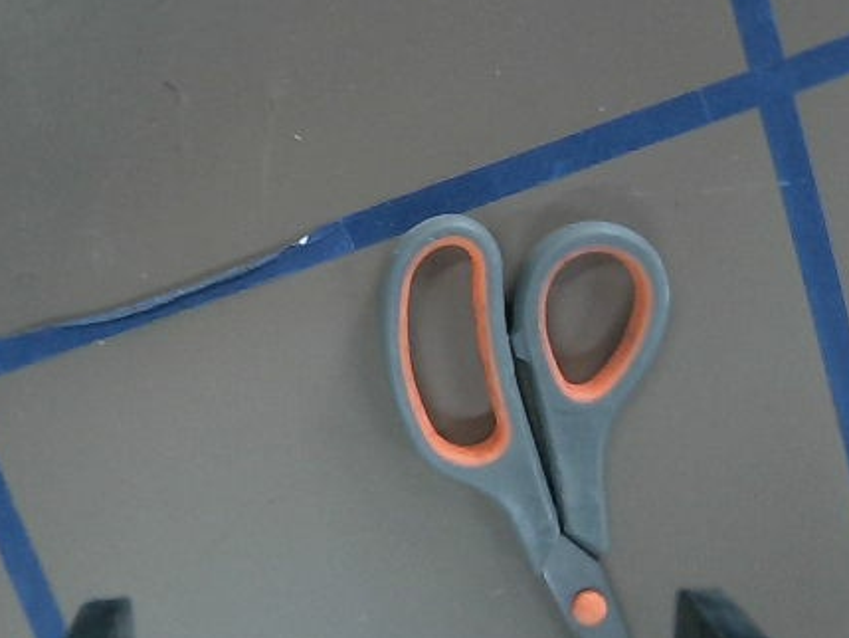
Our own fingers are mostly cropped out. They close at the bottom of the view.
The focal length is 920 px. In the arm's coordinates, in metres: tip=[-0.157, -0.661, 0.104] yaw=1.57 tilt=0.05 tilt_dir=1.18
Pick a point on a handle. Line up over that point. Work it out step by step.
Handle: pixel (499, 464)
Going straight down, the gripper lands at: (357, 448)
Gap right in the picture: about 0.040 m
Gap up in the picture: about -0.005 m
Picture right, in the arm's axes = (cos(yaw), sin(yaw)) = (cos(1.57), sin(1.57)) = (0.001, 1.000)
Picture up, in the arm's axes = (-sin(yaw), cos(yaw)) = (-1.000, 0.001)
Move = gap right * picture right + gap up * picture up = 0.040 * (0.001, 1.000) + (-0.005) * (-1.000, 0.001) = (0.005, 0.040) m
Target = tip + move = (-0.157, -0.661) + (0.005, 0.040) = (-0.152, -0.621) m
Distance to move = sqrt(0.005^2 + 0.040^2) = 0.040 m
Lined up to begin with (within 0.02 m)? 0.040 >= 0.02, so no
